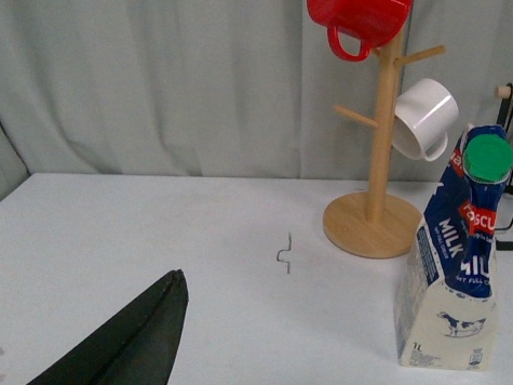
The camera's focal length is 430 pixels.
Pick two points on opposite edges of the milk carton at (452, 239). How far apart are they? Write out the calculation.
True size: about 19.9 cm
Opposite edges: (440, 368), (463, 132)
Size in pixels = sqrt((463 - 440)^2 + (368 - 132)^2) = 237 px
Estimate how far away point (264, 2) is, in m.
0.480
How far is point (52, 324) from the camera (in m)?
0.411
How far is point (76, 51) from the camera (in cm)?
51.8
